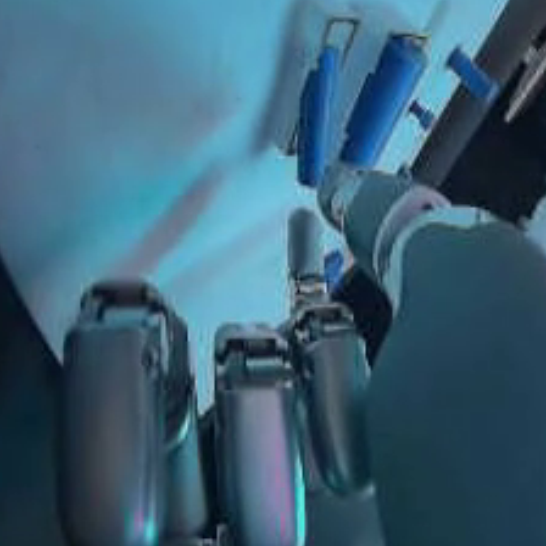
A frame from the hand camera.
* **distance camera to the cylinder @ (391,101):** 5.5 in
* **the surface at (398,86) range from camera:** 5.3 in
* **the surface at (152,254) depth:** 5.6 in
